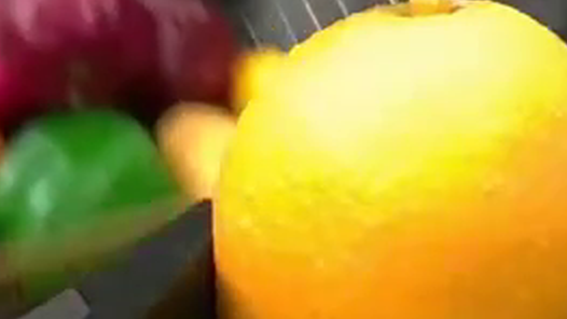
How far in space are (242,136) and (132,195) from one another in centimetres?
24.1

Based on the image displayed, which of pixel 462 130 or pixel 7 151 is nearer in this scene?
pixel 462 130

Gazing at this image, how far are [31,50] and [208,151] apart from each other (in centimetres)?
9.2

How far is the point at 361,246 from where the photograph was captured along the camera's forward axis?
0.253 feet

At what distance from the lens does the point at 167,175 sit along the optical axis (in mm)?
337

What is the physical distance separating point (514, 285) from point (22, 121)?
0.31 meters

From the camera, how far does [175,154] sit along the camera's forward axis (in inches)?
13.61

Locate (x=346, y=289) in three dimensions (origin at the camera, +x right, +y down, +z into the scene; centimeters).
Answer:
(0.7, 1.4, 7.8)

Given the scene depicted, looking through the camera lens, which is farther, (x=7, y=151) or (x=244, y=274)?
(x=7, y=151)

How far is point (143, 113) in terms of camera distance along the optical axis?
359 millimetres

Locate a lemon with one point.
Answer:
(419,238)

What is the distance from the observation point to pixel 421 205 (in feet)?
0.25

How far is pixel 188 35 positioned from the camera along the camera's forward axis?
1.208 ft

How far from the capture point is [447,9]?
86mm

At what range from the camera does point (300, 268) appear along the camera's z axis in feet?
0.27

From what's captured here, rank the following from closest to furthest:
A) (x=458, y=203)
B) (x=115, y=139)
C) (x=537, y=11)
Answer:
(x=458, y=203), (x=115, y=139), (x=537, y=11)

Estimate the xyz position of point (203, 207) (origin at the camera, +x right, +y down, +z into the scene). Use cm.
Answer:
(-1.1, 0.7, 10.2)
